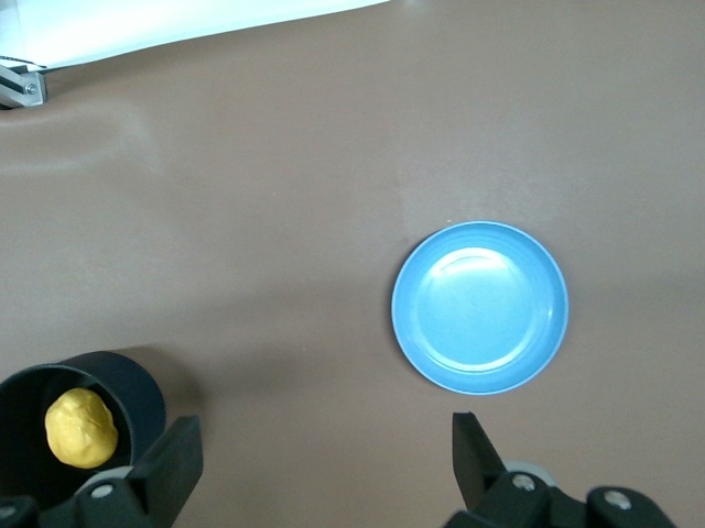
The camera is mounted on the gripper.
(1) How far is the surface at (x=335, y=276) from where the picture was taken? Answer in a sentence.
Solution: From the viewpoint of this photo, the surface at (x=335, y=276) is 0.509 m away.
(2) If I'm looking through this camera, how far away is the surface at (x=670, y=437)? Answer in a sentence.
Solution: The distance from the camera to the surface at (x=670, y=437) is 0.499 m.
(3) depth of the surface at (x=411, y=195)
Answer in a sentence.
Solution: Relative to the camera, the surface at (x=411, y=195) sits at a depth of 0.503 m.
(4) How long would a straight line from the surface at (x=411, y=195) to the surface at (x=670, y=437) be? Answer in a sentence.
Solution: As the crow flies, the surface at (x=411, y=195) to the surface at (x=670, y=437) is 0.419 m.
(5) Is it more than 0.23 m from the camera to the surface at (x=481, y=84)?
Solution: yes
(6) What's the depth of the surface at (x=197, y=125) in this frame? Answer in a sentence.
Solution: The estimated depth of the surface at (x=197, y=125) from the camera is 0.509 m.
(7) Quick check: how far is the surface at (x=335, y=276) from the surface at (x=481, y=84)? Answer in a sentence.
Solution: A string stretched from the surface at (x=335, y=276) to the surface at (x=481, y=84) would measure 0.285 m.
